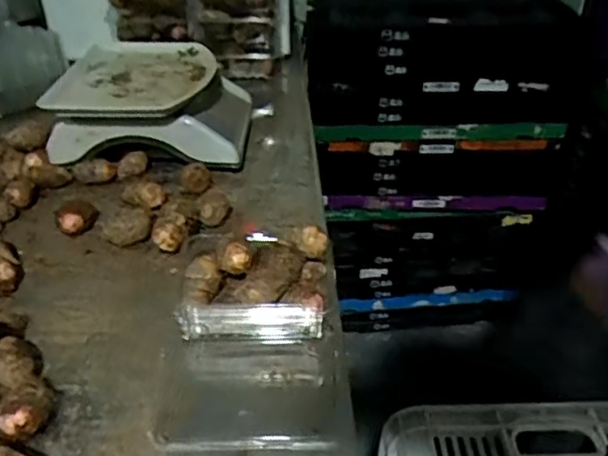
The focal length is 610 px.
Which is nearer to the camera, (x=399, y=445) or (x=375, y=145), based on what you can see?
(x=399, y=445)

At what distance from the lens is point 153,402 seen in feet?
1.90

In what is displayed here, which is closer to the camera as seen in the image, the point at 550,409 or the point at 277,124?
the point at 550,409

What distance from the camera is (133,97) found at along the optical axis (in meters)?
0.90

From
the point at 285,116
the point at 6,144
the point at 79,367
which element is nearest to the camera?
the point at 79,367

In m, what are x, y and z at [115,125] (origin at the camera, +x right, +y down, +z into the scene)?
(-0.273, -0.148, 0.886)

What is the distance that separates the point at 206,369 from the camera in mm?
616

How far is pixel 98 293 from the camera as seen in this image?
711 mm

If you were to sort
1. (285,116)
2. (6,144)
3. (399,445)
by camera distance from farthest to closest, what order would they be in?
1. (285,116)
2. (6,144)
3. (399,445)

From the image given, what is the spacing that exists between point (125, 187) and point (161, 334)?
1.021 ft

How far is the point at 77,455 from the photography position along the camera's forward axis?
21.12 inches

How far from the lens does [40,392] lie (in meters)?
0.55

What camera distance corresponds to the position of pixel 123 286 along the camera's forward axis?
71.8 cm

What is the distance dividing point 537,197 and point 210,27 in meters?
0.92

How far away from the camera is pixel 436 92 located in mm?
1355

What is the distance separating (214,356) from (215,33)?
30.42 inches

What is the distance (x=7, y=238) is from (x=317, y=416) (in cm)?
48.4

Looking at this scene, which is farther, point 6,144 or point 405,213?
point 405,213

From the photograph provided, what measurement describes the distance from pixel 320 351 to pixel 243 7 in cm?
78.7

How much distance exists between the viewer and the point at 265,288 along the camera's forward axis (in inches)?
24.26

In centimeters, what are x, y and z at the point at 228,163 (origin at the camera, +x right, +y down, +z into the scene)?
(-11.2, -9.6, 91.0)

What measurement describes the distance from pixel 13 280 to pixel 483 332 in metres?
1.48

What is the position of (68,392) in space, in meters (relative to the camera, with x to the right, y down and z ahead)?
(-0.228, 0.159, 0.593)
